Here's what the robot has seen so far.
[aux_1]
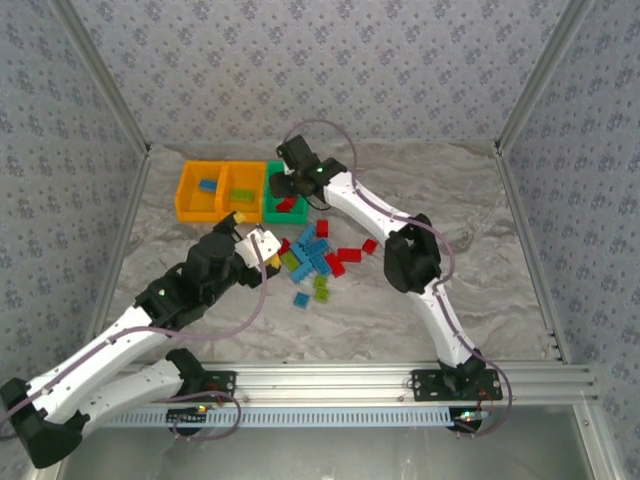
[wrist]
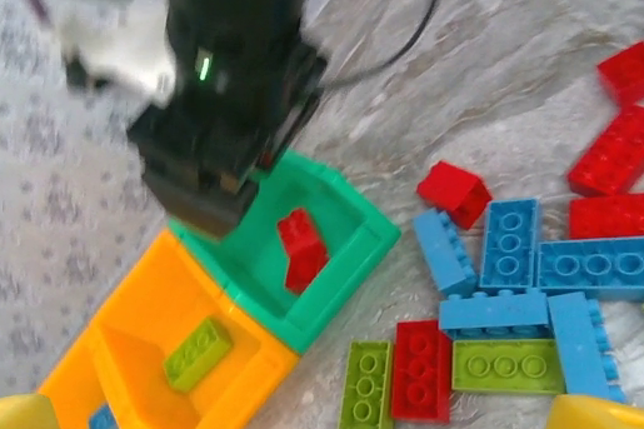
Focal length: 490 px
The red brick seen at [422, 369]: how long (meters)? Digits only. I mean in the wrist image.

0.065

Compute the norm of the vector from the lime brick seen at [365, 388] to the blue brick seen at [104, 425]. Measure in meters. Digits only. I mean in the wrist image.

0.274

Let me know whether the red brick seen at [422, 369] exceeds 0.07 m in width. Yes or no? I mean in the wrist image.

No.

